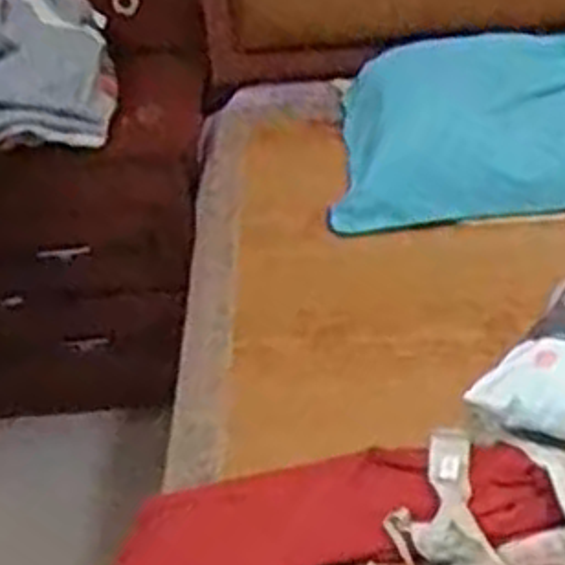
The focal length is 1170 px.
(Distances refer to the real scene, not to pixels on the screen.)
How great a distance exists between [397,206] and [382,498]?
56.2 cm

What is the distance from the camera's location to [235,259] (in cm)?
146.6

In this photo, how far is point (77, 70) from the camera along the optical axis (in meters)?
1.75

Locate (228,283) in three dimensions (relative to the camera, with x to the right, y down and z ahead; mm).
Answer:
(-64, 2, 1426)

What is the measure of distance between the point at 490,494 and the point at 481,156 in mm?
651

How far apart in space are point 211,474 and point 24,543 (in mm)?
775

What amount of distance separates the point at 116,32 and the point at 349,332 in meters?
0.76

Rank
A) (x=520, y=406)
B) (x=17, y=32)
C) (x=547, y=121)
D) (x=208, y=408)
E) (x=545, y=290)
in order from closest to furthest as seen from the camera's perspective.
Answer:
(x=520, y=406) → (x=208, y=408) → (x=545, y=290) → (x=547, y=121) → (x=17, y=32)

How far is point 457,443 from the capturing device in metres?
1.09

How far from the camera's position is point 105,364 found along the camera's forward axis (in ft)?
6.19

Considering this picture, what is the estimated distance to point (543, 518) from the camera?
3.272 feet

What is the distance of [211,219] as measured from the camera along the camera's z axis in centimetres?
158.1

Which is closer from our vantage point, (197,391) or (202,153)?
(197,391)

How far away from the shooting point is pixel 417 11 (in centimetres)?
203.4

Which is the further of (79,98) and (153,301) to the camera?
(153,301)

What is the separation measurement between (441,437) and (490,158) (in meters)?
0.58

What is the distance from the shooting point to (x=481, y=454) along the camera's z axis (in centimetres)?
108.4

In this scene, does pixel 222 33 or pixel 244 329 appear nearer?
pixel 244 329

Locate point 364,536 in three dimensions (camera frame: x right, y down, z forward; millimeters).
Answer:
(71, 222, 1008)

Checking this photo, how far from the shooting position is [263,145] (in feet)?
5.37

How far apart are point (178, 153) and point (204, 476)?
81.6 cm

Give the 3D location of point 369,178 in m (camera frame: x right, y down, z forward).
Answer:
(0.116, -0.136, 1.561)

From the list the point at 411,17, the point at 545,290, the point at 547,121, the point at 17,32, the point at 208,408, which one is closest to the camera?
the point at 208,408
